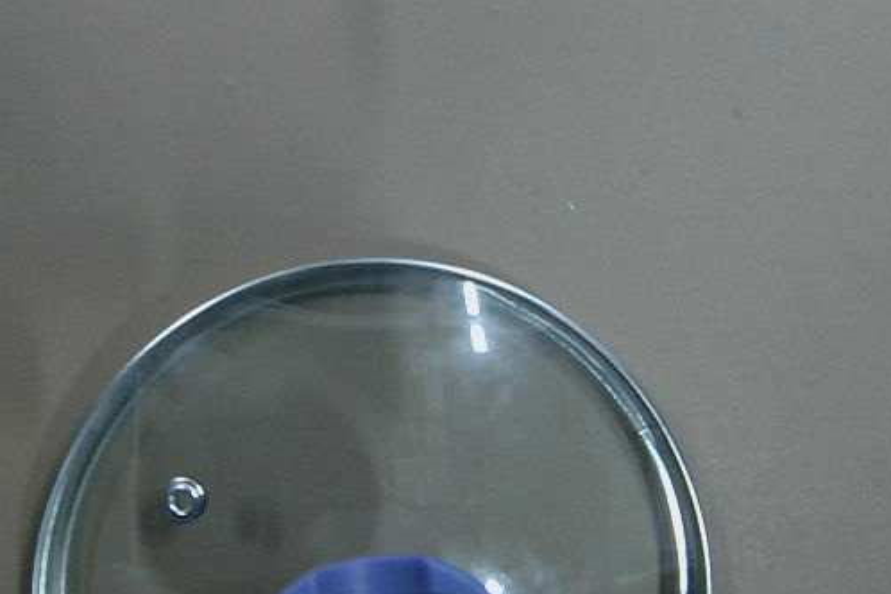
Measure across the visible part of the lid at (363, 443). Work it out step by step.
Actual size ≈ 15.7 cm
Edge pixels: (74, 443), (671, 443)
Size in the image = 671 − 74 = 597 px
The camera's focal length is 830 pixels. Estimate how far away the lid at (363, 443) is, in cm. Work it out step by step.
Depth = focal length × actual size / size in the image = 830 × 15.7 / 597 = 21.8 cm
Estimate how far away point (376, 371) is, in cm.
22.1
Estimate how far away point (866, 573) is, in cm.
22.7
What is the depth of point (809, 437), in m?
0.23
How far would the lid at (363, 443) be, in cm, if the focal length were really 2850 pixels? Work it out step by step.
Depth = focal length × actual size / size in the image = 2850 × 15.7 / 597 = 74.9 cm
